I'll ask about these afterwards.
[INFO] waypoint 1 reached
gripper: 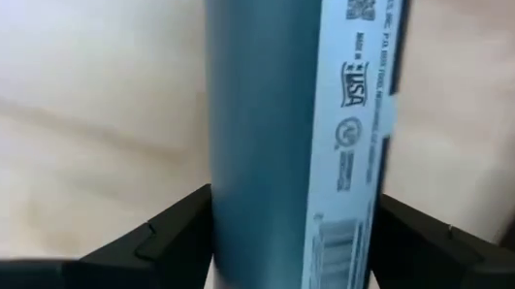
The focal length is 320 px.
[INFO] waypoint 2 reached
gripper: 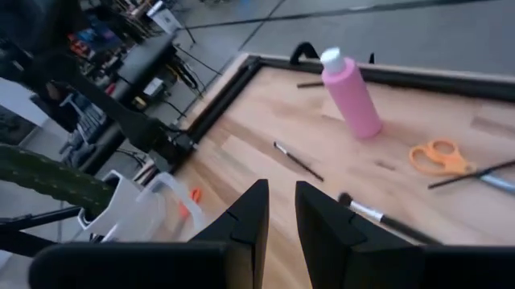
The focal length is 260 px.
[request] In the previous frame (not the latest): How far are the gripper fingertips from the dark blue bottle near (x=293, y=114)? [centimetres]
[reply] 5.7 centimeters
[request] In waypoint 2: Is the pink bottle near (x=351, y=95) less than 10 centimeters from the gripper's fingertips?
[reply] nope
